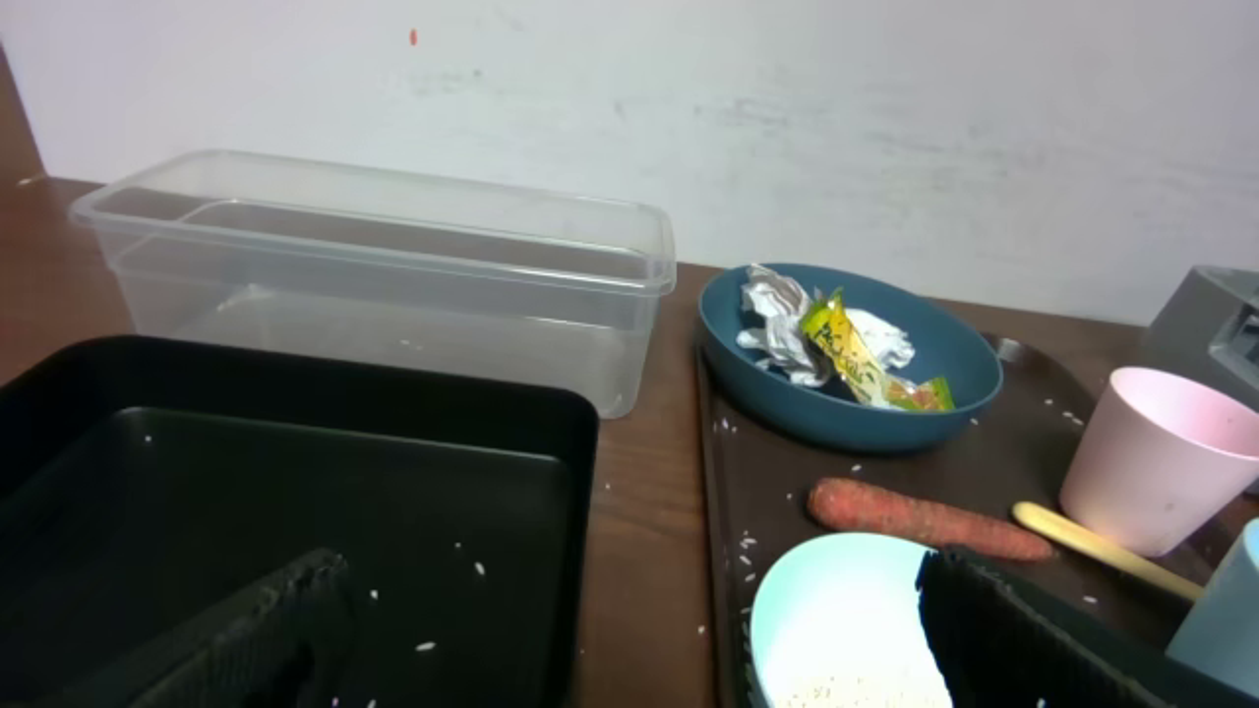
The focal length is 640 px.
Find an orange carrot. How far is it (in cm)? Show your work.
Location: (854, 504)
Edge pixels: (809, 499), (1045, 540)
Span in the image = √((1045 - 809)² + (540 - 499)²) = 240 px
True span ≈ 12.7 cm
Distance from the camera = focal length · true span / span in the image = 640 · 12.7 / 240 = 33.9 cm
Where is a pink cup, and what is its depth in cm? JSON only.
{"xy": [1165, 463], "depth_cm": 30.6}
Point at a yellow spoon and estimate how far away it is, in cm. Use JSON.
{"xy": [1055, 528], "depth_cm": 34.4}
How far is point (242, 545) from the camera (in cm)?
28.0
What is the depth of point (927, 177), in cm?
57.1
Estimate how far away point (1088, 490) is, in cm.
34.5
